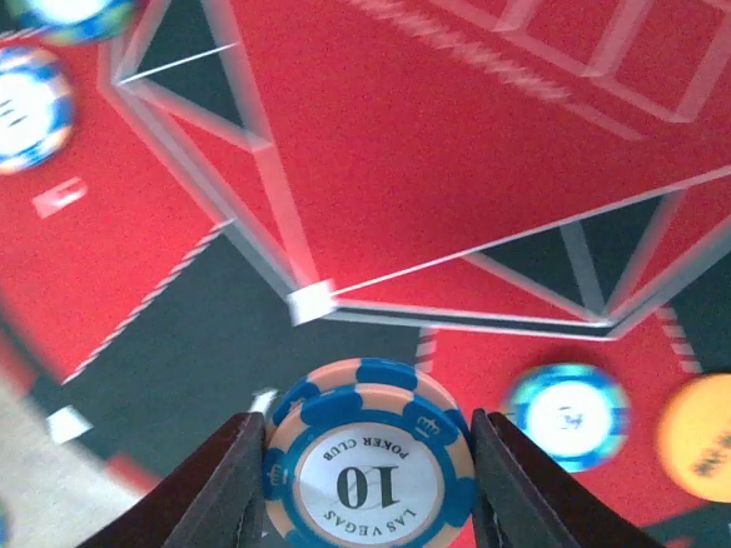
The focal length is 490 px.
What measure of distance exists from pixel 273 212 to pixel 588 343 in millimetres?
130

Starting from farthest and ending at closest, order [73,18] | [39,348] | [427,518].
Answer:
[39,348] > [73,18] > [427,518]

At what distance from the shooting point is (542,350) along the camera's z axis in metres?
0.187

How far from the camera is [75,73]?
18.1 cm

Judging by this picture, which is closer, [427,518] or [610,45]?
[427,518]

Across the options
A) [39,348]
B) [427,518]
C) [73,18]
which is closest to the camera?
[427,518]

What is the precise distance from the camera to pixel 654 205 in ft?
0.602

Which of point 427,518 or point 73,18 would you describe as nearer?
point 427,518

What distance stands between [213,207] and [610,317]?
0.157 meters

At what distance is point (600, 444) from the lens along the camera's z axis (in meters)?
0.179

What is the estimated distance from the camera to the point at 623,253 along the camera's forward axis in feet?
0.606

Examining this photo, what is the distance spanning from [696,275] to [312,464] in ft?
0.555

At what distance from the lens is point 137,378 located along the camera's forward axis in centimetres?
18.9

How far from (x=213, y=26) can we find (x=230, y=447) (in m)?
0.163

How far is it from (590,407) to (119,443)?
180 millimetres

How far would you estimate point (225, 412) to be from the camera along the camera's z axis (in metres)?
0.190

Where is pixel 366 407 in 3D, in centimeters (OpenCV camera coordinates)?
(0.0, 2.4, 8.7)

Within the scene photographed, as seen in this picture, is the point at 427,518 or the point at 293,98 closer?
the point at 427,518

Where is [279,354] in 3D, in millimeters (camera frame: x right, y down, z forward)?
(-33, 31, 188)

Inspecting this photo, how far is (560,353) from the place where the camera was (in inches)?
7.38

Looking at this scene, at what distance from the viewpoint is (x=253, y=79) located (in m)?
0.181

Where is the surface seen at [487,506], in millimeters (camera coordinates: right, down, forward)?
(21, 40, 84)

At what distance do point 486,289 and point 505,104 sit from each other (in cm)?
7.0
